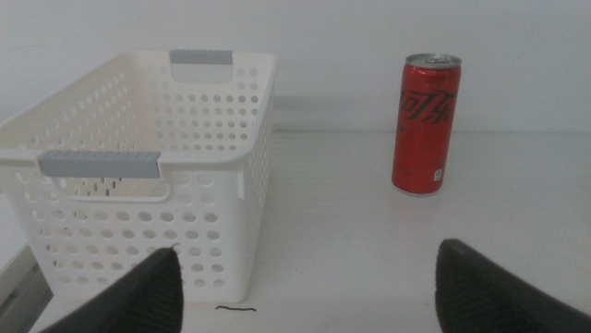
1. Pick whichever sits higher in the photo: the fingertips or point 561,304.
The fingertips are higher in the photo.
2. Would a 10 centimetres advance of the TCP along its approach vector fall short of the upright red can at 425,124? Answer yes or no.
yes
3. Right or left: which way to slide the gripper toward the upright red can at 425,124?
My answer: right.
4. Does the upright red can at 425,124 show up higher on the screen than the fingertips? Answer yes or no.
Yes.
